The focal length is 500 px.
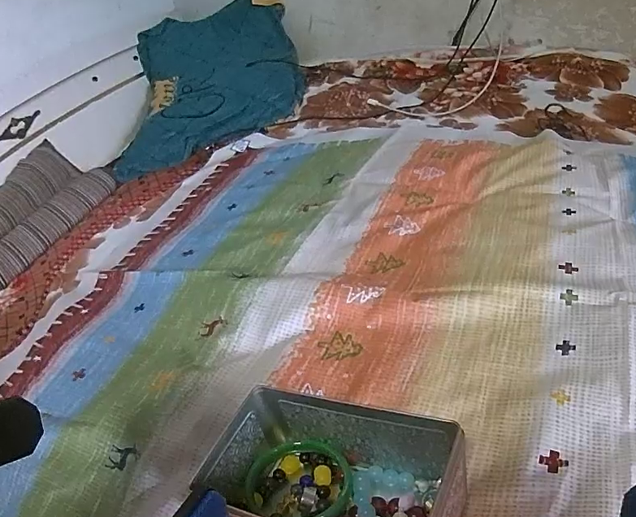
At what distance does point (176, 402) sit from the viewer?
0.414 m

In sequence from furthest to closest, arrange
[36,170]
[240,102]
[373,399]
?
1. [240,102]
2. [36,170]
3. [373,399]

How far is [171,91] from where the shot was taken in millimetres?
1121

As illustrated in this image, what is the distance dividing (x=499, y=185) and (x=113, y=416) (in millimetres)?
523

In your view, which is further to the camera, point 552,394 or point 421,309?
point 421,309

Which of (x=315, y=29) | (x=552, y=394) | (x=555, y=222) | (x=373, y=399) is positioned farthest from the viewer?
(x=315, y=29)

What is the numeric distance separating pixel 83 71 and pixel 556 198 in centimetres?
111.7

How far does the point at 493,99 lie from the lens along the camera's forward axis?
0.889 metres

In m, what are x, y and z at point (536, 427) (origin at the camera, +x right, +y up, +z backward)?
(0.151, -0.116, -0.309)

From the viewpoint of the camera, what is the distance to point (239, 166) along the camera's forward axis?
881 millimetres

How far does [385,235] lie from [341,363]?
201 millimetres

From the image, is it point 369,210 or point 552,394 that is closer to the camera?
point 552,394

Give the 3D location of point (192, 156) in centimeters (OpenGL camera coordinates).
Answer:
(-26.0, 21.2, -99.0)

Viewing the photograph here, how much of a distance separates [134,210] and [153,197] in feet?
0.151

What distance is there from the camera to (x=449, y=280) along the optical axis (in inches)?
18.54

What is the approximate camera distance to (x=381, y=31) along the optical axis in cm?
113.7

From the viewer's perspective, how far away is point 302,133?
95.5 centimetres

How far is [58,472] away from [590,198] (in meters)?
0.652

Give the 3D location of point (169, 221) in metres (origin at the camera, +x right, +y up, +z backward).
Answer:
(-0.235, 0.064, -0.764)

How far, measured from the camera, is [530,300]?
16.39 inches

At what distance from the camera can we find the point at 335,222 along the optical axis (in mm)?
617

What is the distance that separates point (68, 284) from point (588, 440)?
697mm
